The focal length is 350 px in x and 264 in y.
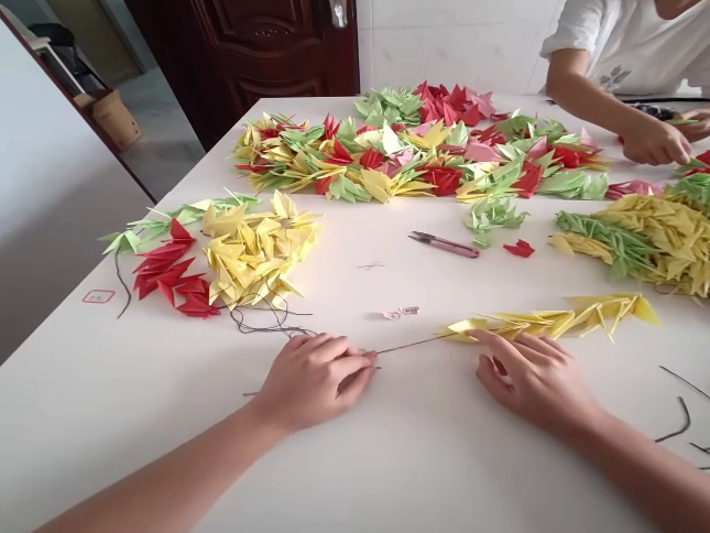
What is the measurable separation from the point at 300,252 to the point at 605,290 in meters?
0.398

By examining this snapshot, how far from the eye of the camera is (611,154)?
0.634 metres

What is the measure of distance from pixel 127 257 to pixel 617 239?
2.262 ft

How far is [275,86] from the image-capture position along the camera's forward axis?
166.0cm

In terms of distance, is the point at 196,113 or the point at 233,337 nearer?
the point at 233,337

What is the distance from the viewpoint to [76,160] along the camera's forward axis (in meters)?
1.048

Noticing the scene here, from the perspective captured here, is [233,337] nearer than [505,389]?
No

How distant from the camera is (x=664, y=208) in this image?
409 mm

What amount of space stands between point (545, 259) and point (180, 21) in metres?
1.970

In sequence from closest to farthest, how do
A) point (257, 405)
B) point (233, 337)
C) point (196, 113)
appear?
point (257, 405) < point (233, 337) < point (196, 113)

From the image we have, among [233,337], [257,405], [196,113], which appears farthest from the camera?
[196,113]

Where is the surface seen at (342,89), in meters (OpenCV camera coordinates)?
(-0.066, -1.191, 1.677)

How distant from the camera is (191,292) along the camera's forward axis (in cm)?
45.3

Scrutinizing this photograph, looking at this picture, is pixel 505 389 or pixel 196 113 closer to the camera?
pixel 505 389

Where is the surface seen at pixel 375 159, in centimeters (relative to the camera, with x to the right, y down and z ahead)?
(3.6, -25.1, 59.6)

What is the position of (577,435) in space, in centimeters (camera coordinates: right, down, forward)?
(18.3, 18.2, 30.0)

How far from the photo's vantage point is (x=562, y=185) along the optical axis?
0.582 meters

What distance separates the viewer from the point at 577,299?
1.404ft

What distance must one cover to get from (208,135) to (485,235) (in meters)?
2.086

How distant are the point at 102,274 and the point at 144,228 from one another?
4.34 inches

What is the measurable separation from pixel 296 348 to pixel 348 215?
0.991 feet

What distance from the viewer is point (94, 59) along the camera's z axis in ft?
10.451

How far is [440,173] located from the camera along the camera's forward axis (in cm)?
57.7
